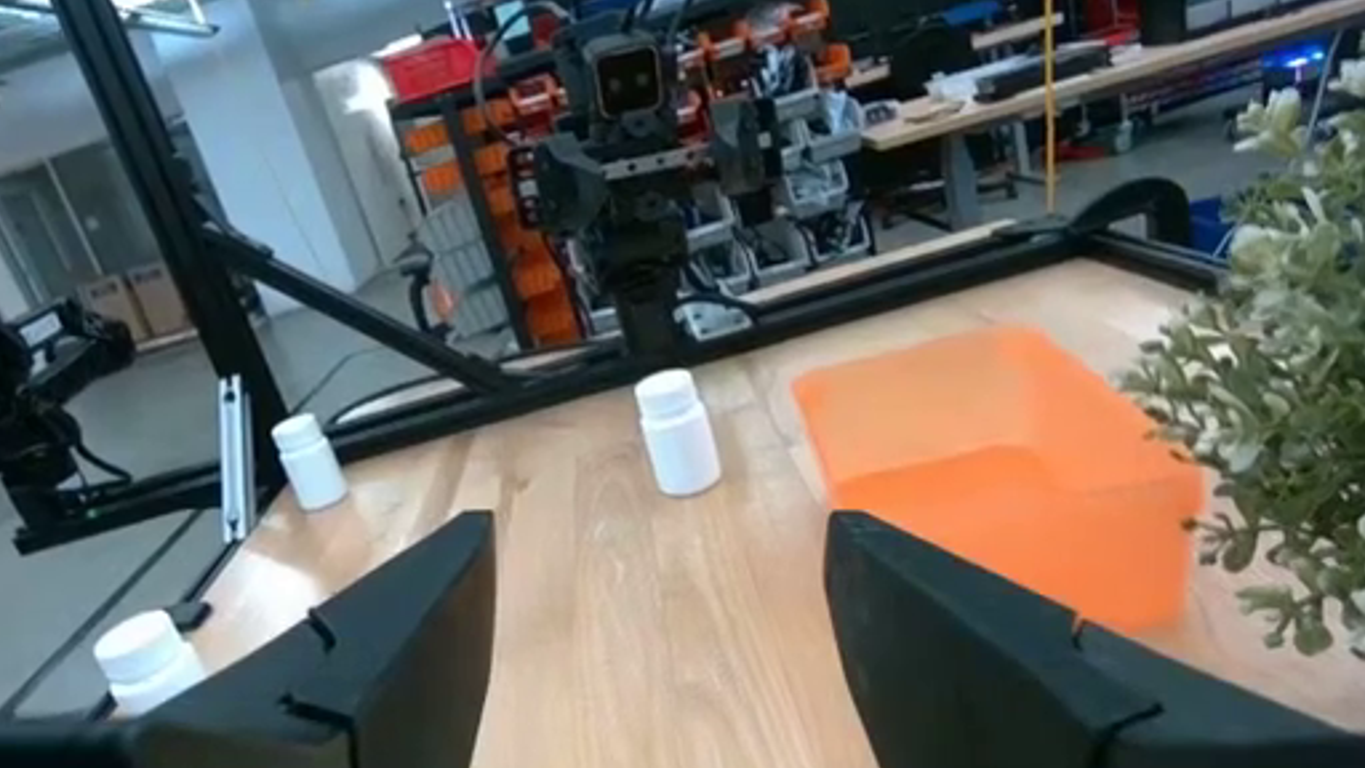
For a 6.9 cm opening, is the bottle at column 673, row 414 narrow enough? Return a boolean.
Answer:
true
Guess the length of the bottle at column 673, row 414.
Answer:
7.2 cm
